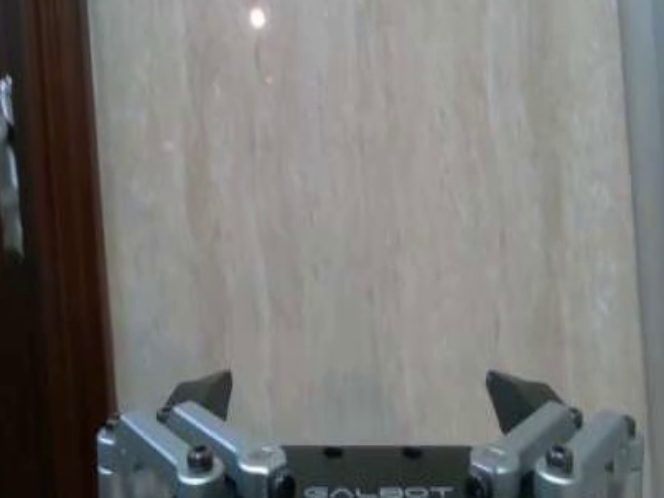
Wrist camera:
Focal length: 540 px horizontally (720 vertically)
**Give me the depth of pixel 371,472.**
around 13.6 centimetres

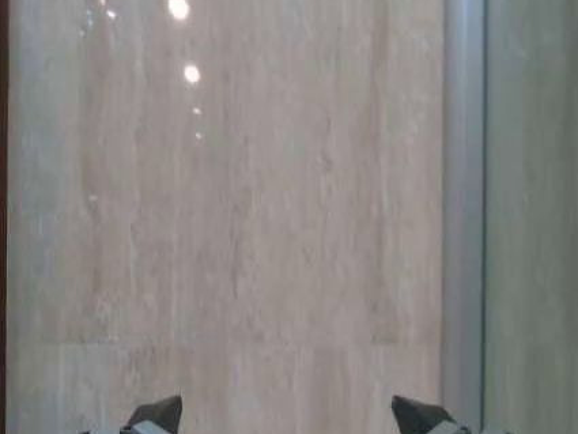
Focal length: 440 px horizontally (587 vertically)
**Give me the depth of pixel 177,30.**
around 52.2 centimetres

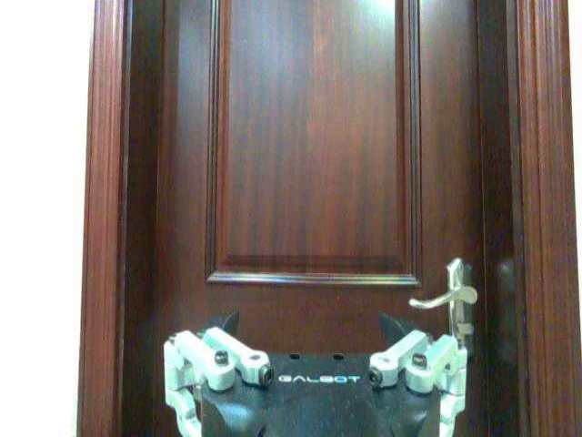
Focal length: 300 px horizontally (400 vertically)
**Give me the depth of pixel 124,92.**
around 57.2 centimetres

